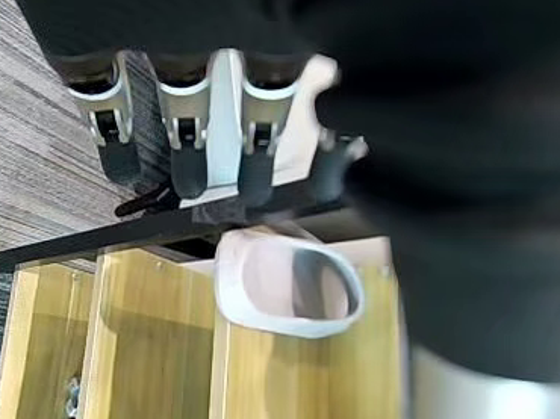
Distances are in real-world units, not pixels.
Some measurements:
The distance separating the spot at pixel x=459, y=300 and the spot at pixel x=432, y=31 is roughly 3.3 cm.
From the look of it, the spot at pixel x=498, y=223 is 5.7 cm from the camera.
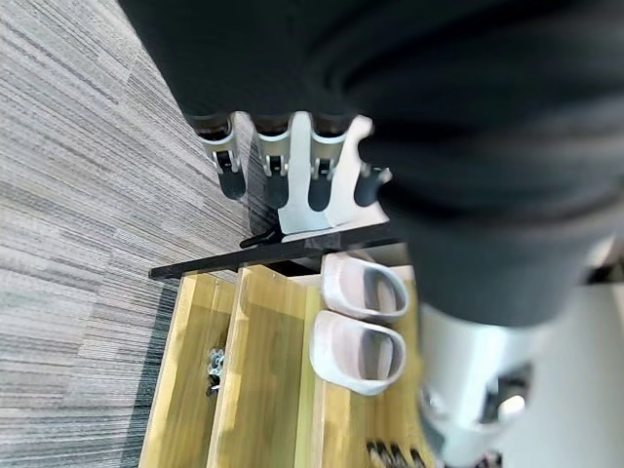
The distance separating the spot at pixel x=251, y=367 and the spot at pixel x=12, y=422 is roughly 39.0 cm.
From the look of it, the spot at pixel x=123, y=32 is 71.4 cm from the camera.
